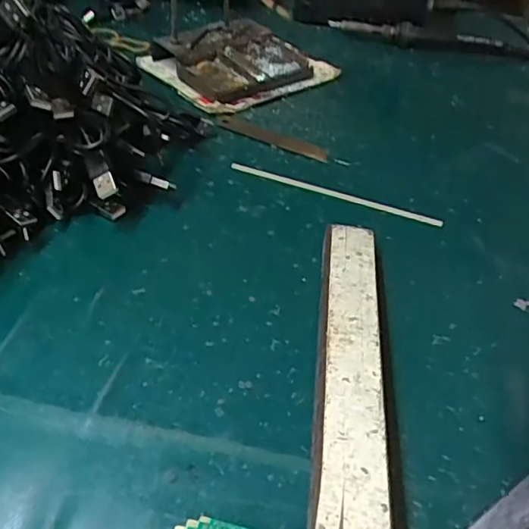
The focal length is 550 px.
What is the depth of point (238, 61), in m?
0.480
